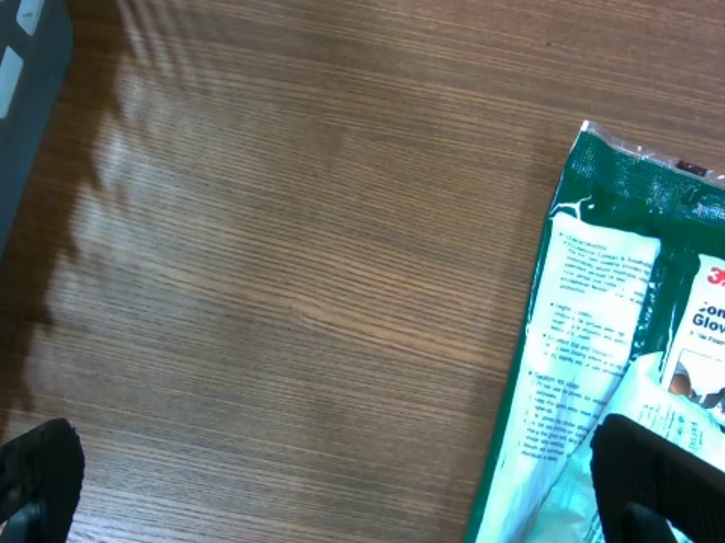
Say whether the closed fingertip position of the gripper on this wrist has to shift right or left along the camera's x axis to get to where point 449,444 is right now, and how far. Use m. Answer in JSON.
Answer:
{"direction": "right", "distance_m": 0.048}

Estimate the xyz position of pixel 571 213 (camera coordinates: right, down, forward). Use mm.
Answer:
(100, -28, 240)

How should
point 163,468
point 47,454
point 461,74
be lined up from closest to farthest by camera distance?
point 47,454 < point 163,468 < point 461,74

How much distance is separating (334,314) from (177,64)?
14.9 cm

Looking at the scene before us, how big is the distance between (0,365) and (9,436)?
3.4cm

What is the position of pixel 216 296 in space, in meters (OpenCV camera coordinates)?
(-0.071, 0.012, 0.234)

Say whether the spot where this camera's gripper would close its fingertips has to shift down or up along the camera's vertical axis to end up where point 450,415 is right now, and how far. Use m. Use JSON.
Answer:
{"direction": "down", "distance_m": 0.035}

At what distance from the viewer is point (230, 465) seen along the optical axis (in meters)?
0.23

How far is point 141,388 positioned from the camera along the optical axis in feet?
0.75

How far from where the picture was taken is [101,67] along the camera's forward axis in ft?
0.78

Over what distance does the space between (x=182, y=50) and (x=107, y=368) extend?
6.39 inches

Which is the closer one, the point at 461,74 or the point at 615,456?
the point at 615,456

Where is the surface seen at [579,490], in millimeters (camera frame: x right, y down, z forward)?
(98, 100, 227)

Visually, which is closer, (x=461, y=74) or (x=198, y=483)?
(x=198, y=483)

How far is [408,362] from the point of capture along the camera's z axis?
0.24 m

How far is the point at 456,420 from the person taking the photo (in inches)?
9.38

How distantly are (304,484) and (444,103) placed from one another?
0.656 ft

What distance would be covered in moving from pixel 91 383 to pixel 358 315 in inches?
5.21

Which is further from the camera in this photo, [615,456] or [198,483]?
[198,483]

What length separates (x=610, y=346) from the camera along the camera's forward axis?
0.23 meters

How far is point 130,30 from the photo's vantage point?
9.48 inches

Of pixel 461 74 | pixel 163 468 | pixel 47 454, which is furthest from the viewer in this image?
pixel 461 74

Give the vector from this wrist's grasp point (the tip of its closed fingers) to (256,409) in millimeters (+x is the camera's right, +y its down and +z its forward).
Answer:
(-44, 32, 137)

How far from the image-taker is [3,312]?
22.5 cm

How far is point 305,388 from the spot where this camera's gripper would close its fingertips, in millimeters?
142

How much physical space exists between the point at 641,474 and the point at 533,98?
0.22 metres

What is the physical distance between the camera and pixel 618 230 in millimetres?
240
